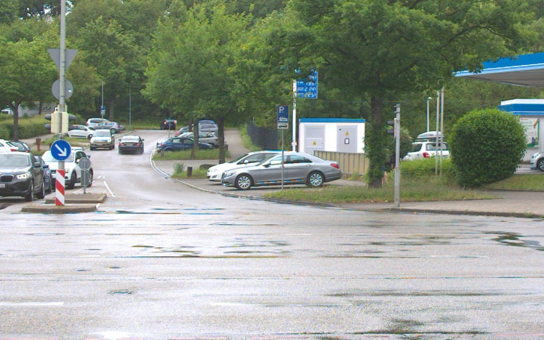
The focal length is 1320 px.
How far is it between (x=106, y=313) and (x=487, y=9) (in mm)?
31787

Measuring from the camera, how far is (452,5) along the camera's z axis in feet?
144

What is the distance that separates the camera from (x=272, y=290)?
15.2m

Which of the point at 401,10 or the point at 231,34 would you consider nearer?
the point at 401,10

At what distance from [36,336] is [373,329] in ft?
9.93

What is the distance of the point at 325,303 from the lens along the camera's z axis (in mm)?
14030

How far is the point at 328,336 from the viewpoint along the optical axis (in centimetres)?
1181

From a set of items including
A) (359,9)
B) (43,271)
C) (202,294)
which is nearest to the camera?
(202,294)

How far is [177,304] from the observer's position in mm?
13682

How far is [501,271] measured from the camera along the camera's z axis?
18.1 m

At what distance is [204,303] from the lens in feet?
45.3

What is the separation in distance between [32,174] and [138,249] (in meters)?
21.6

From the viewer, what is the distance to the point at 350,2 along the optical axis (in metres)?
42.3

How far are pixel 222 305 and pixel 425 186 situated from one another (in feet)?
102

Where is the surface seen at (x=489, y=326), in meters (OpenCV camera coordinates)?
(2.01, 1.44, 12.21)

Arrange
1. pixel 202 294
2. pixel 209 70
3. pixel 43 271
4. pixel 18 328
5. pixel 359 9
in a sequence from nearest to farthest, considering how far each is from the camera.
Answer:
pixel 18 328
pixel 202 294
pixel 43 271
pixel 359 9
pixel 209 70

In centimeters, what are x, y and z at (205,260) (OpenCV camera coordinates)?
(-100, 135, 1998)

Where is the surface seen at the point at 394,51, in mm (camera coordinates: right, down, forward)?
(3865, -3691, 41547)

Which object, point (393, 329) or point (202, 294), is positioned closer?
point (393, 329)

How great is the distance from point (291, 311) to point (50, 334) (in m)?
2.82

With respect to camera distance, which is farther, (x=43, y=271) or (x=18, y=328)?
(x=43, y=271)

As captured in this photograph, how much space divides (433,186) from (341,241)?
21567 millimetres

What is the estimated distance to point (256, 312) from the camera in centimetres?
1322
